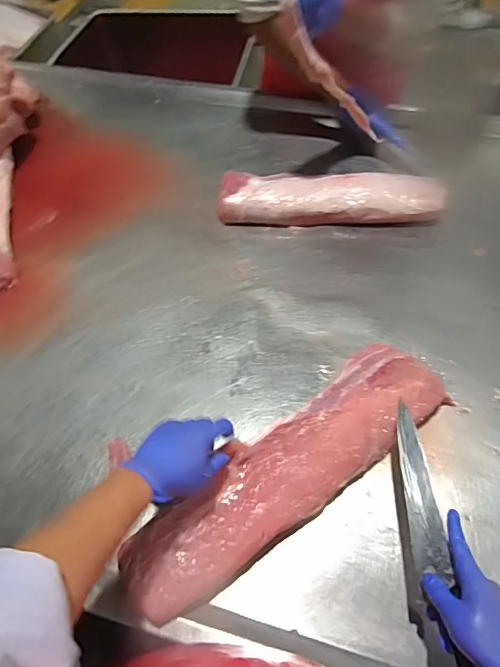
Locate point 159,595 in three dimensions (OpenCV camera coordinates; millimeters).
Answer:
(-108, 312, 578)

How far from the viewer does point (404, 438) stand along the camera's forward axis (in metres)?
0.630

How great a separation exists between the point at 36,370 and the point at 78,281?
0.654ft

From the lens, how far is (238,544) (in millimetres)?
611

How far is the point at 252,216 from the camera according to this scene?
954mm

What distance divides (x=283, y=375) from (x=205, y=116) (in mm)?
745

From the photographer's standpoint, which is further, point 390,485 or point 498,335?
point 498,335

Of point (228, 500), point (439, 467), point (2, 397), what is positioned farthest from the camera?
point (2, 397)

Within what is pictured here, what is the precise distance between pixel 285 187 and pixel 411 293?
32.3 centimetres

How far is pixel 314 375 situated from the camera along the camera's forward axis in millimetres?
790

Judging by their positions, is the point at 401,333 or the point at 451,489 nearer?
the point at 451,489

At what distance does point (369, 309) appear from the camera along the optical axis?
0.862 meters

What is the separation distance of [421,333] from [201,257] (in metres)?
0.437

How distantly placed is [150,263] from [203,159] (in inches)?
12.13

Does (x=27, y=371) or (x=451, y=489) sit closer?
(x=451, y=489)

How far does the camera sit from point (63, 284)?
36.33 inches

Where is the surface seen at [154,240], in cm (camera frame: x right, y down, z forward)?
(-19.9, -19.4, 98.6)

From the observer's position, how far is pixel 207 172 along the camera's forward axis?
3.489ft

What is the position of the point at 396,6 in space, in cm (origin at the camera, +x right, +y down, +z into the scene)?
(26.4, -58.9, 84.0)

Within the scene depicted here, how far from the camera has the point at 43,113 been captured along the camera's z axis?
48.05 inches

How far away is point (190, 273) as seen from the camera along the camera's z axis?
0.928 m

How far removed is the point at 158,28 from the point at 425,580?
2.064 metres

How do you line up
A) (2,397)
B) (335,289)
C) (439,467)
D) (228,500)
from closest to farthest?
(228,500) < (439,467) < (2,397) < (335,289)
